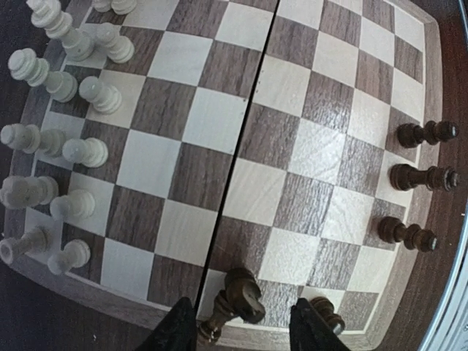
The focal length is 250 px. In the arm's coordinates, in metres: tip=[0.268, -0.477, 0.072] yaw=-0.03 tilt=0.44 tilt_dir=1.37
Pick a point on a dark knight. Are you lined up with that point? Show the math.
Dark knight: pixel (245, 292)
Where the gripper would land: (243, 310)
Error right in the image ≈ 0.002 m
Error up in the image ≈ 0.006 m
Image right, in the arm's axes = (cos(yaw), sin(yaw)) = (cos(-0.03), sin(-0.03)) = (1.000, -0.030)
Image up, in the arm's axes = (-sin(yaw), cos(yaw)) = (0.030, 1.000)
Move = error right * image right + error up * image up = 0.002 * (1.000, -0.030) + 0.006 * (0.030, 1.000) = (0.002, 0.006) m
Target = tip + move = (0.268, -0.477) + (0.002, 0.006) = (0.270, -0.471) m
Length of the move = sqrt(0.002^2 + 0.006^2) = 0.006 m
Lined up (within 0.02 m)? 0.006 < 0.02, so yes
